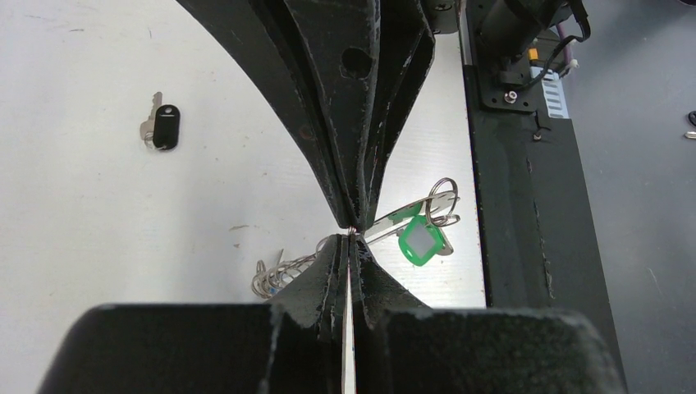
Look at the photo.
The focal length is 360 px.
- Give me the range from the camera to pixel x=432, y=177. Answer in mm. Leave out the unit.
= 368
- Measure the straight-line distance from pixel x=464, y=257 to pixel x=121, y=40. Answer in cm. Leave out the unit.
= 41.0
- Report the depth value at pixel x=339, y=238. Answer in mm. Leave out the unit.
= 136
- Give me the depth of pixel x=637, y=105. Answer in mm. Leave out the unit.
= 448
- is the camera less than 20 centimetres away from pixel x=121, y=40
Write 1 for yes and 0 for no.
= 0
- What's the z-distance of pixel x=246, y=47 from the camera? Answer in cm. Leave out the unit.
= 9.2
